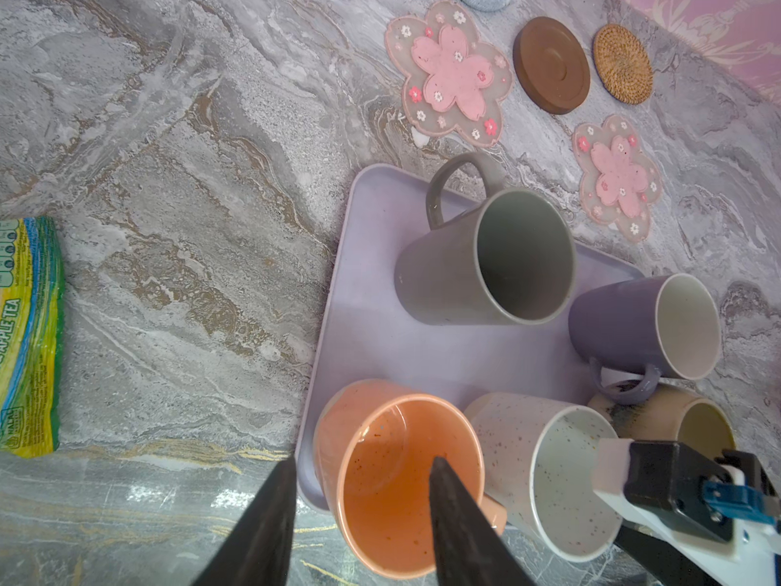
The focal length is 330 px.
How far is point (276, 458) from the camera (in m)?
0.248
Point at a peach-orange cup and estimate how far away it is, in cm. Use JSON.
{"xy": [384, 428], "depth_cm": 26.3}
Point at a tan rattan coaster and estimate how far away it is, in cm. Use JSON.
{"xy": [622, 64], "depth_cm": 43.8}
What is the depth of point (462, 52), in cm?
35.5
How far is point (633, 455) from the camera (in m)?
0.171
